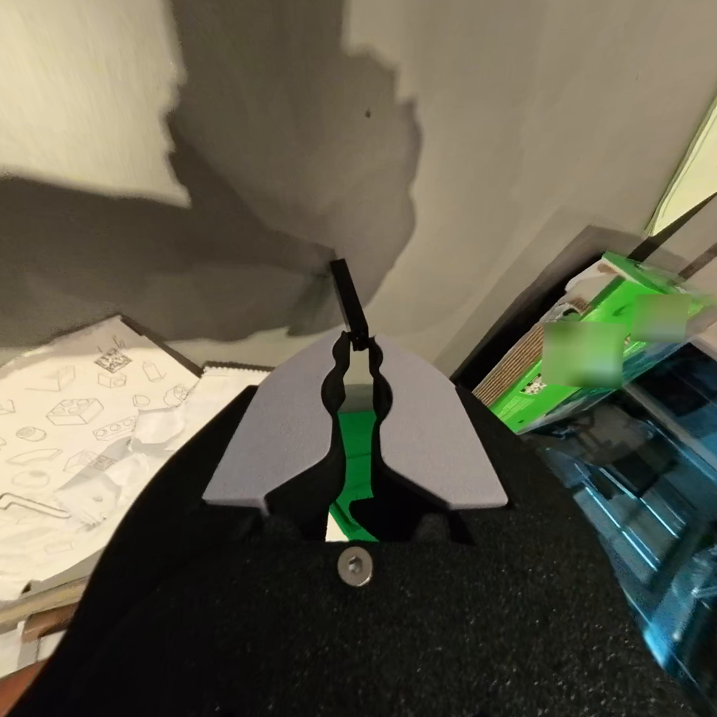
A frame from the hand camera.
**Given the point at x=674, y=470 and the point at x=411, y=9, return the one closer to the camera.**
the point at x=411, y=9

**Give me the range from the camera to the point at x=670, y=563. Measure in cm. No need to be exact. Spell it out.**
four hundred eight centimetres

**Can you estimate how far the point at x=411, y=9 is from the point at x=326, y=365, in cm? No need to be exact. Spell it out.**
twelve centimetres

